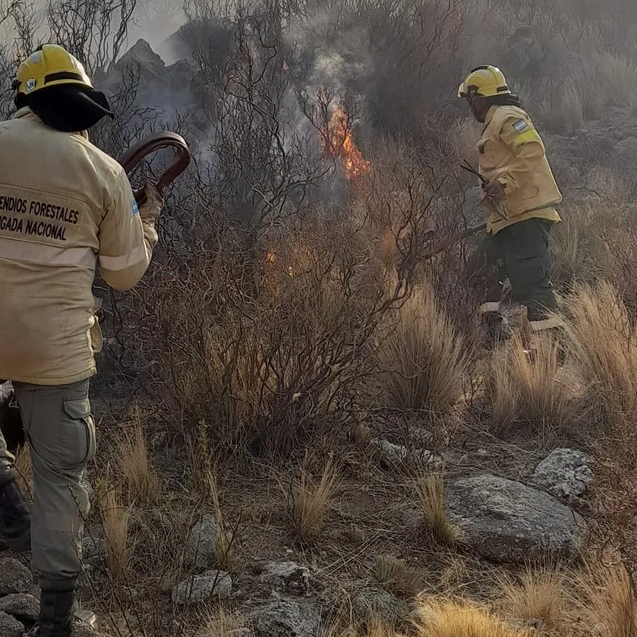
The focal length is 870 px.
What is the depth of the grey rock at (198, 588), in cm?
326.6
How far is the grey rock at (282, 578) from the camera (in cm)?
343.9
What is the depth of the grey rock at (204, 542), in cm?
353.5
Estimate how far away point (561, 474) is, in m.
4.391
